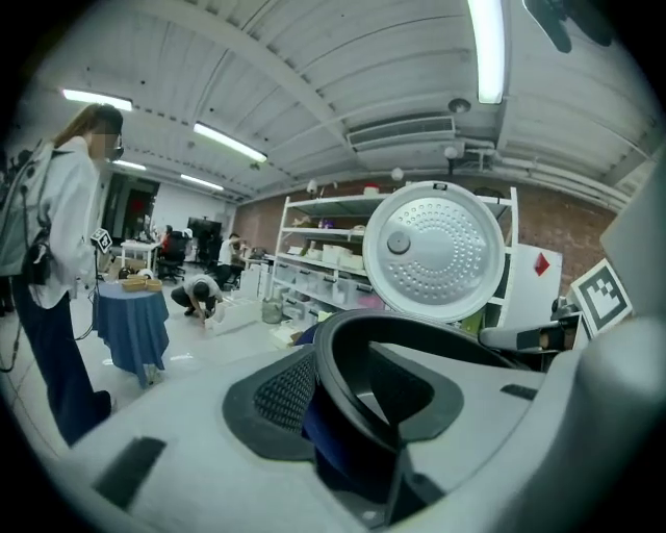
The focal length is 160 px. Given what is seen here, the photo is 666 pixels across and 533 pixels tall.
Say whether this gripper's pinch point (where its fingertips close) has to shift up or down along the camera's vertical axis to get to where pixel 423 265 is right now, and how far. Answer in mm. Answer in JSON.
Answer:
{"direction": "up", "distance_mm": 54}

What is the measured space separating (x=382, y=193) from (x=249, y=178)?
3.755 metres

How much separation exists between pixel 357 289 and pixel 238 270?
2849mm

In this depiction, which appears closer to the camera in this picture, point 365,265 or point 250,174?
point 365,265

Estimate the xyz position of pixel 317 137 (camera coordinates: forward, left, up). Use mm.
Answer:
(1998, 322, 1957)

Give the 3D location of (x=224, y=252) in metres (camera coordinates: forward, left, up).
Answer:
(2.876, 2.411, 0.288)

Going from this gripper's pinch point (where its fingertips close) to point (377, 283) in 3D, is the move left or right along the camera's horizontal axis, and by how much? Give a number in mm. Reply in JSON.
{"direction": "right", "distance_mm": 62}

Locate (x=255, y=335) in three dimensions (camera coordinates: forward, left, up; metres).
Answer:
(1.703, 1.022, -0.853)

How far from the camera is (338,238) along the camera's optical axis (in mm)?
2258

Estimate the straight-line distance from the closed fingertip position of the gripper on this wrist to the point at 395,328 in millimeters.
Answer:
88

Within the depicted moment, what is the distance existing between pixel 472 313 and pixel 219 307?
7.157 ft

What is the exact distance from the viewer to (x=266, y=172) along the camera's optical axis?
323.0 cm

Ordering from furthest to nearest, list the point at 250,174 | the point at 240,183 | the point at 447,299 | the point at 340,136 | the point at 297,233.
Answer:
the point at 240,183
the point at 250,174
the point at 297,233
the point at 340,136
the point at 447,299

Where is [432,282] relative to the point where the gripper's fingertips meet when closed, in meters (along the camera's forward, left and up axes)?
(0.151, -0.161, 0.023)

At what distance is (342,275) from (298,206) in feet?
4.507

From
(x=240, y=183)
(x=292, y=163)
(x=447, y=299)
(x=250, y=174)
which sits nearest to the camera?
(x=447, y=299)

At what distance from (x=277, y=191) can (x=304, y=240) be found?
1927 mm

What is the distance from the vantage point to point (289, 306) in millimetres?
2067

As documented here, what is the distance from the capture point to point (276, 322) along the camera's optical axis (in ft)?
6.923

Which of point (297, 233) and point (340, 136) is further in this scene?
point (297, 233)

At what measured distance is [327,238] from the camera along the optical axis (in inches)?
95.30

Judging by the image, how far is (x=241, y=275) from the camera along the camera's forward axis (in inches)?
106.96

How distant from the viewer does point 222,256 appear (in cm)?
287.1

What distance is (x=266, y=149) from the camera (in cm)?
232.5

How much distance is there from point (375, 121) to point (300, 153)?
4.948 ft

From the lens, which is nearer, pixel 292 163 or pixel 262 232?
pixel 292 163

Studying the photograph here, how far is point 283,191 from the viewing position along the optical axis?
350.8 centimetres
